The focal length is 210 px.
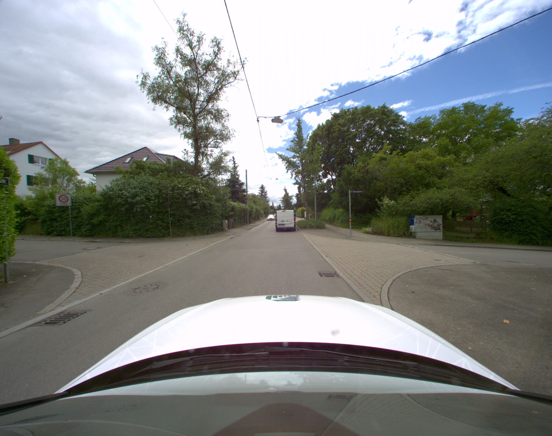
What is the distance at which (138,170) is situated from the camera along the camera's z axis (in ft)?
52.9

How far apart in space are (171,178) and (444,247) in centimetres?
1942

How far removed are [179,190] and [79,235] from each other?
311 inches

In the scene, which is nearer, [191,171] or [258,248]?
[258,248]

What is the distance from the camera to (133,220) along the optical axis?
1443 centimetres

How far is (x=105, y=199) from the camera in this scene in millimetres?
14751

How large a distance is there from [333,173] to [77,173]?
34.9 m

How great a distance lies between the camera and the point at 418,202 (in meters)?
14.1

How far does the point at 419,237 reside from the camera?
1401 centimetres

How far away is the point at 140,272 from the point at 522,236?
22124 mm

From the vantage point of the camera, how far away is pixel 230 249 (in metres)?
9.72

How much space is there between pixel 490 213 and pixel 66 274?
77.3ft

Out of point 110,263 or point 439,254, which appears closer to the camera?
point 110,263

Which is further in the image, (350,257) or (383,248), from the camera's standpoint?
(383,248)

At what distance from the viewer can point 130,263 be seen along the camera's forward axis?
7339 millimetres

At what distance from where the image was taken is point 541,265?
23.8ft

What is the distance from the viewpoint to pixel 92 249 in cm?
1033

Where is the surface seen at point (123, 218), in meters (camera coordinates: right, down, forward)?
(-11.00, 0.12, 14.51)

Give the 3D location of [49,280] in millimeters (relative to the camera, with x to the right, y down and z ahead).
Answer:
(-5921, 1611, 5320)

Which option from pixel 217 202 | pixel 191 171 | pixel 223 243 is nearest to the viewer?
pixel 223 243

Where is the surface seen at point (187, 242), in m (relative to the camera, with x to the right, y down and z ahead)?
(-5.86, 1.59, 13.13)

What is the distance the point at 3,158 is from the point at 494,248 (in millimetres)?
20685

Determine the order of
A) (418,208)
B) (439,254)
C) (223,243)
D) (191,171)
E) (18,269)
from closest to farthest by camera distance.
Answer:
(18,269) → (439,254) → (223,243) → (418,208) → (191,171)
